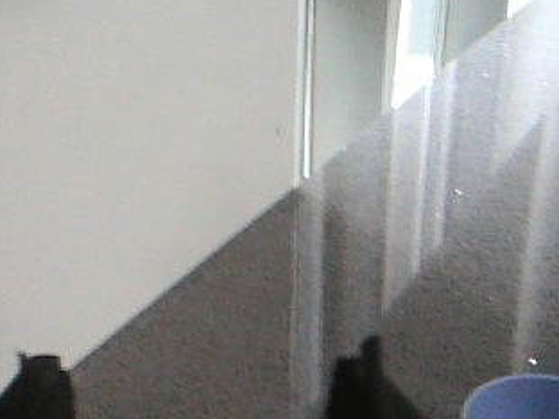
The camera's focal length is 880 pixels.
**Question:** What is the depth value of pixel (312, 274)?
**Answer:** 70.2 cm.

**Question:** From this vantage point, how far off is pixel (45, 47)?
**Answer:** 47.9 cm.

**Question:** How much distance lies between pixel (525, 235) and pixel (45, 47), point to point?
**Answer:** 46.5 cm.

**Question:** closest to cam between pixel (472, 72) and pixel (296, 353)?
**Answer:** Pixel (296, 353).

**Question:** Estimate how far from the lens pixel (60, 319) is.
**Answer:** 55.1 cm.

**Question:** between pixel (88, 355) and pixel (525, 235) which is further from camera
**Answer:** Pixel (525, 235).

